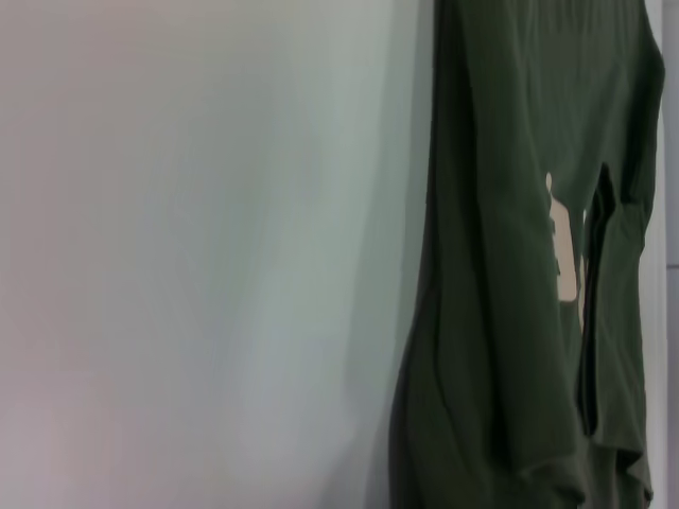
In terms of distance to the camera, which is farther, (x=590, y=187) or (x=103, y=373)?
(x=590, y=187)

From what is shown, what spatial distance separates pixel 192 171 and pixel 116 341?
0.031 metres

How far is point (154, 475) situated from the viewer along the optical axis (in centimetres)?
10.1

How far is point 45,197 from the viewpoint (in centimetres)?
8.7

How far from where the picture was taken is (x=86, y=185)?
3.63 inches

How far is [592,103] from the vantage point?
412mm

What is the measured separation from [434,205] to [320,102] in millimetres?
58

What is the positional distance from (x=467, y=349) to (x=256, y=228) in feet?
0.240

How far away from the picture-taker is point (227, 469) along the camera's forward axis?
115 millimetres

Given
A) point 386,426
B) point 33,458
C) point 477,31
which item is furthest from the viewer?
point 477,31

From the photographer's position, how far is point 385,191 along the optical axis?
16.7 centimetres

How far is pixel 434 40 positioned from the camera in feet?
0.658

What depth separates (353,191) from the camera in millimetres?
153

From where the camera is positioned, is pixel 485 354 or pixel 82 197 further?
pixel 485 354

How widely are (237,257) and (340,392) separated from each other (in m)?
0.044

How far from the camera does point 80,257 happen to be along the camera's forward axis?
0.091 metres

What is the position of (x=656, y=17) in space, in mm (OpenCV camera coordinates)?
(421, -315, 849)

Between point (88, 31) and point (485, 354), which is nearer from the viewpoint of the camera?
point (88, 31)

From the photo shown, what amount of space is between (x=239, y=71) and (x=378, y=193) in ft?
0.178

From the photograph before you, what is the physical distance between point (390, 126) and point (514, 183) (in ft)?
0.120

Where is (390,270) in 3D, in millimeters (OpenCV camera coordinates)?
(15, 3, 167)

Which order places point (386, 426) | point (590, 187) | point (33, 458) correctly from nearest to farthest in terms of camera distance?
point (33, 458)
point (386, 426)
point (590, 187)

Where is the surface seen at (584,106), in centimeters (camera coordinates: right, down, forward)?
(15.0, -9.1, 39.1)
